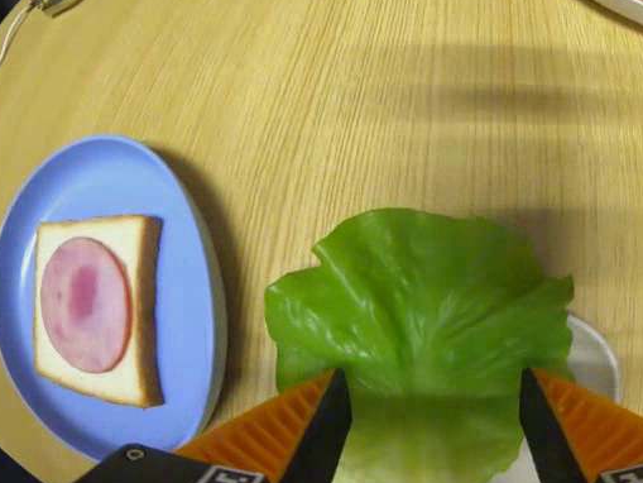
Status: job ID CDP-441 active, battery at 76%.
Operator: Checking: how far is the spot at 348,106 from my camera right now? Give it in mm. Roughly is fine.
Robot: 212 mm
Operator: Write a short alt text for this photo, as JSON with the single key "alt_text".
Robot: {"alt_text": "A gripper at a green leaf, beside a blue plate with ham on bread, on a wooden table"}
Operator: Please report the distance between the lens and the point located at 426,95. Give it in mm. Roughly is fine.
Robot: 200 mm
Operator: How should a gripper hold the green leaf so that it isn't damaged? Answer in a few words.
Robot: Gently, with a light grip
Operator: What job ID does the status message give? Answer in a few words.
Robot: CDP-441
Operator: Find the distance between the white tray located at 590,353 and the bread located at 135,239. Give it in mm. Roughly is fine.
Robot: 223 mm
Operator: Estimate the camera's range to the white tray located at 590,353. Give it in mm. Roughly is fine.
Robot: 136 mm
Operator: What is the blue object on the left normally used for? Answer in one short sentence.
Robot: It is used for serving food.
